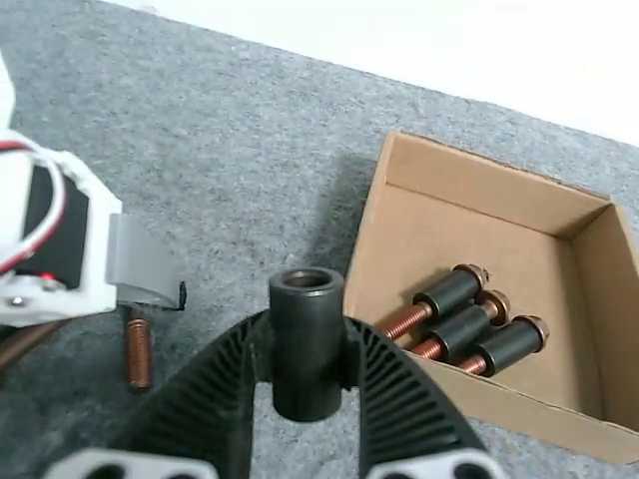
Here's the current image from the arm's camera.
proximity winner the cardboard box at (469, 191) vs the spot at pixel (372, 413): spot at pixel (372, 413)
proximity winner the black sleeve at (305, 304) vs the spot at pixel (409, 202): black sleeve at (305, 304)
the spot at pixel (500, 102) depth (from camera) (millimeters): 434
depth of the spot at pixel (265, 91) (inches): 14.2
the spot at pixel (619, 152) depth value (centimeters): 42.7
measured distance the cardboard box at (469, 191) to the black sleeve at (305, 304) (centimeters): 23.1
